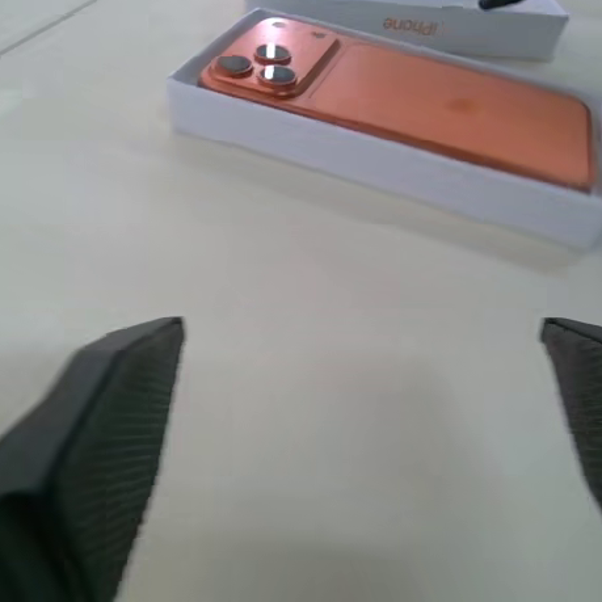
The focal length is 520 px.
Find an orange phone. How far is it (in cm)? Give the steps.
Pixel: (463, 113)
Endpoints: (227, 49), (591, 147)
Size in the image = √((591 − 227)² + (147 − 49)²) = 377 px
Real size ≈ 15.7 cm
Distance from the camera = focal length × real size ÷ size in the image = 520 × 15.7 ÷ 377 = 21.7 cm
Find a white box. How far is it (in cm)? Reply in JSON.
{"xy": [442, 19], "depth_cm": 29.1}
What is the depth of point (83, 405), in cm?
6.3
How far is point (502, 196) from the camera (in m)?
0.196
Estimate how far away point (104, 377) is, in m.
0.069
